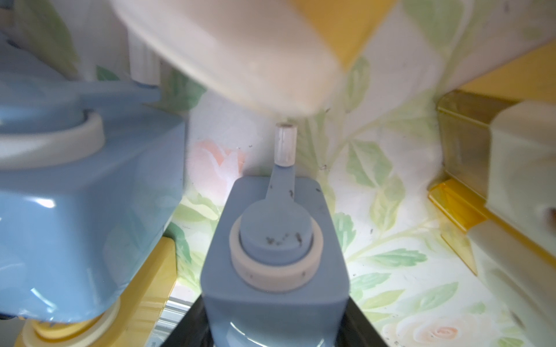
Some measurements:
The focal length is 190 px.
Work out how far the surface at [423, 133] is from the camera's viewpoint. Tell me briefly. The camera depth at the surface at [423, 133] is 0.109 m.
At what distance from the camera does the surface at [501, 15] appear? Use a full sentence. The estimated depth of the surface at [501, 15] from the camera is 0.083 m.
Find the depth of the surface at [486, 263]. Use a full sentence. The camera's distance to the surface at [486, 263] comes out to 0.093 m.
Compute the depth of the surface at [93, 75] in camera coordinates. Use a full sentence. The camera is separated from the surface at [93, 75] by 0.100 m.
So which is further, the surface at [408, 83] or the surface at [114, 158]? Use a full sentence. Comparing the surface at [114, 158] and the surface at [408, 83], the more distant object is the surface at [408, 83].
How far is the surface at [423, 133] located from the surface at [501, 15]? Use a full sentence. The real-world distance between the surface at [423, 133] and the surface at [501, 15] is approximately 0.050 m.
